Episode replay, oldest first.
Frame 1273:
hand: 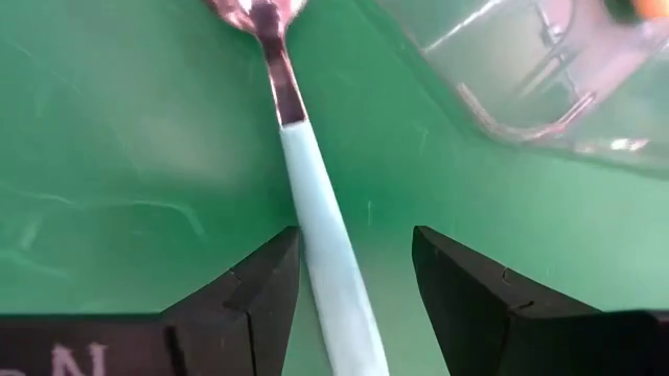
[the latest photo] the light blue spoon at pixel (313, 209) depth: 11.2 centimeters
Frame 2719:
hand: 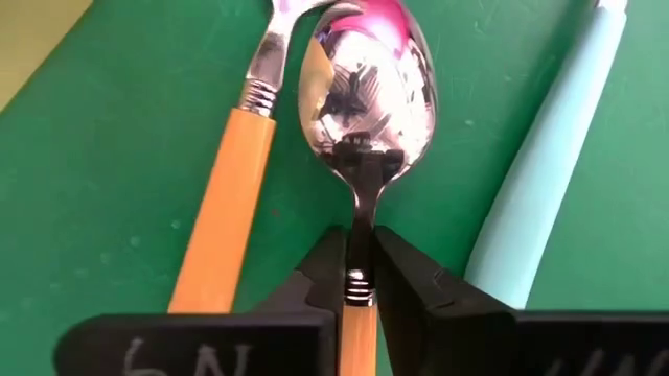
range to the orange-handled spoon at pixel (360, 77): 8.5 centimeters
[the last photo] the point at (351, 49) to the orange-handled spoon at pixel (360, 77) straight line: 0.7 centimeters
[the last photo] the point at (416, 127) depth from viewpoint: 8.8 centimeters
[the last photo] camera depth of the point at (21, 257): 9.0 centimeters
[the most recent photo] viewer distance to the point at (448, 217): 10.1 centimeters
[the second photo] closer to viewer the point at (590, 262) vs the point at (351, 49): The point at (351, 49)
